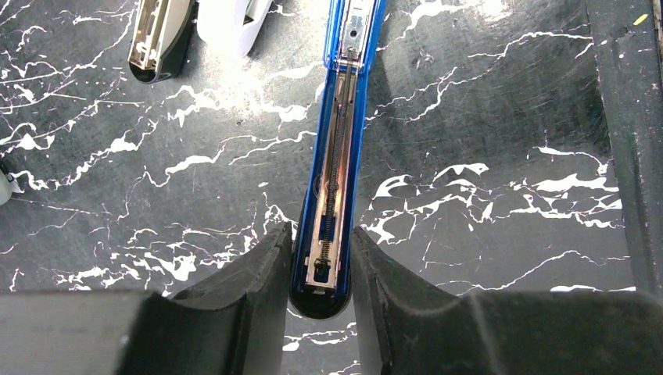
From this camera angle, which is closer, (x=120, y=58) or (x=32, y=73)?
(x=120, y=58)

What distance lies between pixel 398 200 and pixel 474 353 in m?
0.223

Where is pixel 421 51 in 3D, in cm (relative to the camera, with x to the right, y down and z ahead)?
(6.1, -8.7, 21.1)

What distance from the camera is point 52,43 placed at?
274 mm

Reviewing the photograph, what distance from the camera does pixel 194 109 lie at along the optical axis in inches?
10.40

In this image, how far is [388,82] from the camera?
0.222 meters

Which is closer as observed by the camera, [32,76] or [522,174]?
[522,174]

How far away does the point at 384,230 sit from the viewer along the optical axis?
0.857ft

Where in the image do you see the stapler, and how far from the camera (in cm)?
(338,156), 15.7 cm

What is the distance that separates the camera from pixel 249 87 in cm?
24.7

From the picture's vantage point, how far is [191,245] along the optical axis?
0.315 metres

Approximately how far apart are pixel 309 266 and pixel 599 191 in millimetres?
199

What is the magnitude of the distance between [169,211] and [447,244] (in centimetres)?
24.1

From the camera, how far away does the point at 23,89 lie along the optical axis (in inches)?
11.75

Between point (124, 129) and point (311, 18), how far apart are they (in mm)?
186

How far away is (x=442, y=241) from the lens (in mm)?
253

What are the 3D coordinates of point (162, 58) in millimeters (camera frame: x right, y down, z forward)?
(-112, -91, 230)

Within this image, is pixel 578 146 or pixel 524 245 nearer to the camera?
pixel 578 146
